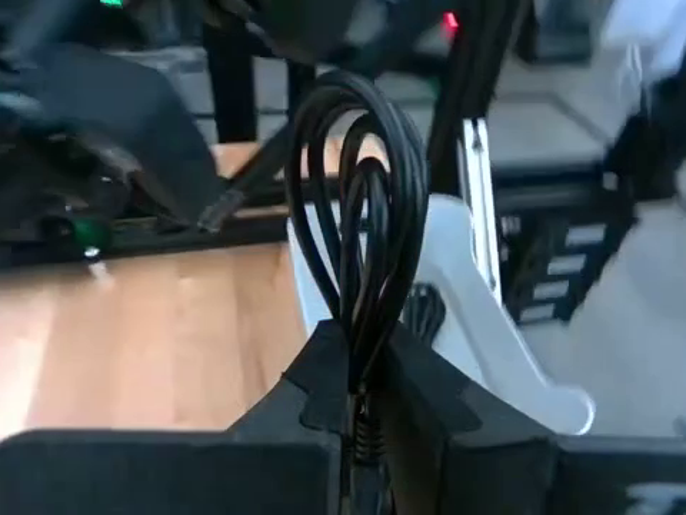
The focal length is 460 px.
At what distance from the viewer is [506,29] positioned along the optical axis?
32.4 cm

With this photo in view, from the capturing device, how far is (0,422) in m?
0.287

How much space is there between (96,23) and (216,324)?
0.241 metres

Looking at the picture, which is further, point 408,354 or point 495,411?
point 408,354

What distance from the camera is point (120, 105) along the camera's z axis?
12.5 centimetres

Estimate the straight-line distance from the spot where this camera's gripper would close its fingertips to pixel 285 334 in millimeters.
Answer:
257

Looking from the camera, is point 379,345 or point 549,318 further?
point 549,318

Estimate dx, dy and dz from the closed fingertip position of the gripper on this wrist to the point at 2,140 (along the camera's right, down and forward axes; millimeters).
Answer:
(-111, -57, 28)

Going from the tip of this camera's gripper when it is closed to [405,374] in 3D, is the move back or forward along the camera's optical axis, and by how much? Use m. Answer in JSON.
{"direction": "back", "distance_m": 0.032}

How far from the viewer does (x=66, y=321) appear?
1.150 ft

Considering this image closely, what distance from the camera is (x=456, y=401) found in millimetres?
67

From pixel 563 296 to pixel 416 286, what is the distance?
0.258 meters

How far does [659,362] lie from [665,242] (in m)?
0.581

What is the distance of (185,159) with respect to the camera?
14.1 centimetres

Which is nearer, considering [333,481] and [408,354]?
[333,481]

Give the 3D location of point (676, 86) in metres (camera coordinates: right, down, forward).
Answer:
(0.303, -0.155, 0.434)

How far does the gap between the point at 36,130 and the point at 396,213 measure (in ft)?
0.395

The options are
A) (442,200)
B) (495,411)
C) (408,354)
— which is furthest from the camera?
(442,200)

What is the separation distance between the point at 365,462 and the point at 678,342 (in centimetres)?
152.6

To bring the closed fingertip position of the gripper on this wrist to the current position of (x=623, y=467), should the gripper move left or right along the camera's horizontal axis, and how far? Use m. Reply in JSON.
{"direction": "right", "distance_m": 0.017}

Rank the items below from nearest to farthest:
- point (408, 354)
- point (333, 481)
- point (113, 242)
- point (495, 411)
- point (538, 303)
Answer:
point (333, 481), point (495, 411), point (408, 354), point (113, 242), point (538, 303)

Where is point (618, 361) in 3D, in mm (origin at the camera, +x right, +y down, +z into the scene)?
(722, 273, 1240)

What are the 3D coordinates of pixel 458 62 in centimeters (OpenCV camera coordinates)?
(8.5, -14.5, 34.8)

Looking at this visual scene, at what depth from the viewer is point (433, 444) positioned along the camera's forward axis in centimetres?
6.3

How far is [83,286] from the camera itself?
378 millimetres

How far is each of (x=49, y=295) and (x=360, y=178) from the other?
0.370 metres

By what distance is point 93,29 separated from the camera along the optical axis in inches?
6.41
